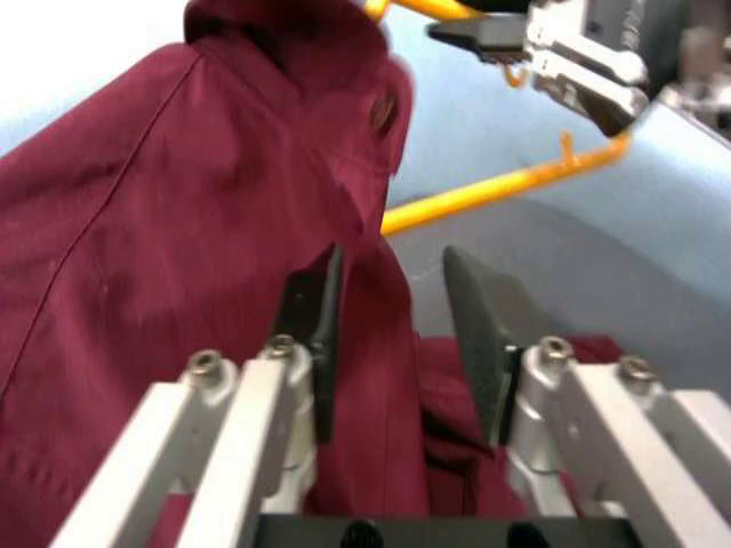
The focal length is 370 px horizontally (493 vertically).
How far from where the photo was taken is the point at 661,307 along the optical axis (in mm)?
452

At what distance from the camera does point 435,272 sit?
1.873 ft

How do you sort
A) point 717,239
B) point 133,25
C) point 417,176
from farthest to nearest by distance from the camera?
point 417,176
point 133,25
point 717,239

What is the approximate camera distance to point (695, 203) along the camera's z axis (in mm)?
435

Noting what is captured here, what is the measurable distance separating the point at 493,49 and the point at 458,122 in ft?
1.441

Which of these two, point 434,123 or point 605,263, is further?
point 434,123

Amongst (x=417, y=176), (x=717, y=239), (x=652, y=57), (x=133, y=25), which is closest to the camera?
(x=652, y=57)

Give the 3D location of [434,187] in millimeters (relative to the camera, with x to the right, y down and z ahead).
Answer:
(146, -132, 741)

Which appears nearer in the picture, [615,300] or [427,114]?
[615,300]

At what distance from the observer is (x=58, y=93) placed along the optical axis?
0.442 metres

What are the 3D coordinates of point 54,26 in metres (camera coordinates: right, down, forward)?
(-0.426, -0.259, 0.511)

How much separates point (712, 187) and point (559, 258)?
6.73 inches

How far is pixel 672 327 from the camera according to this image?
0.435m

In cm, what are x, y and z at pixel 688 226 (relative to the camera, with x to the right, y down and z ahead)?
(39.8, -4.5, 44.7)

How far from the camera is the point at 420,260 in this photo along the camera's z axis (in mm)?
612

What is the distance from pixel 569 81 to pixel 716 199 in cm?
36.8

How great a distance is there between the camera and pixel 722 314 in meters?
0.433

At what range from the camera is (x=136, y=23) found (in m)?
0.568

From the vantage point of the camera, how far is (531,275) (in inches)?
20.80

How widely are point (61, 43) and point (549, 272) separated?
0.731 m

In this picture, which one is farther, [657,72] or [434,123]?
[434,123]

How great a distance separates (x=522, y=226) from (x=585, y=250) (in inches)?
3.82

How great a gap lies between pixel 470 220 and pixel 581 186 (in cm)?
17.4
